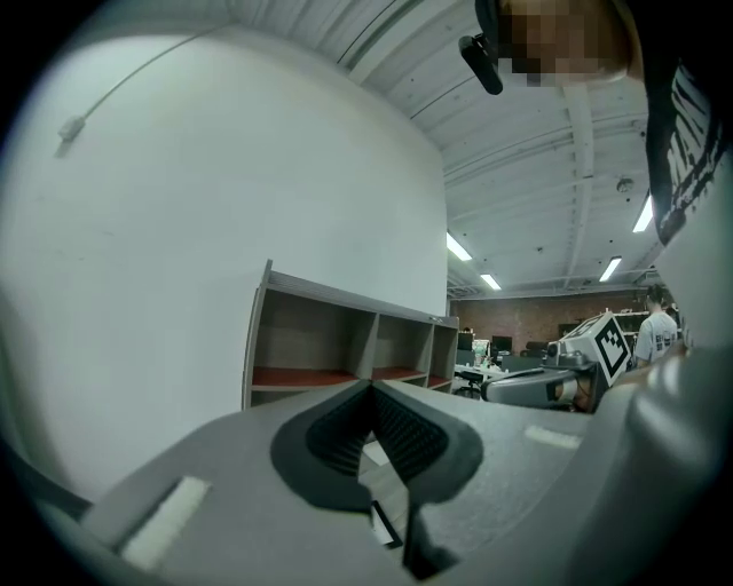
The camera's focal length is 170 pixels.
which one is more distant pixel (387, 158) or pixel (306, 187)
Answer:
Pixel (387, 158).
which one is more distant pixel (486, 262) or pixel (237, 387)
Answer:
Pixel (486, 262).
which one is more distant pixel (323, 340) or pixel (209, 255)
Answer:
Pixel (323, 340).
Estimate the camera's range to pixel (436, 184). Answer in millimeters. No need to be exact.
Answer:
Roughly 1091 mm.
